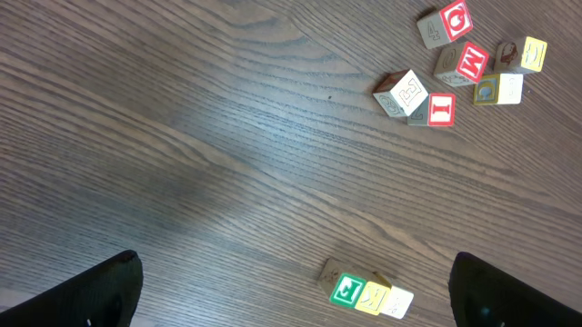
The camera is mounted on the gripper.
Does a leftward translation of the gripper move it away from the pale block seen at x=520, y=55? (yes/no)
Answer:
yes
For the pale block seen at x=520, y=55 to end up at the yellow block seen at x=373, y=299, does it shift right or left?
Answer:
left
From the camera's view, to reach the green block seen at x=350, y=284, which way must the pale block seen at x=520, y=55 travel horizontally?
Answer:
left
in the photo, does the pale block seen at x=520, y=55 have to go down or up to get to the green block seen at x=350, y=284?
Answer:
down
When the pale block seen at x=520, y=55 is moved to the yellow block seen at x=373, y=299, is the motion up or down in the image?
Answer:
down
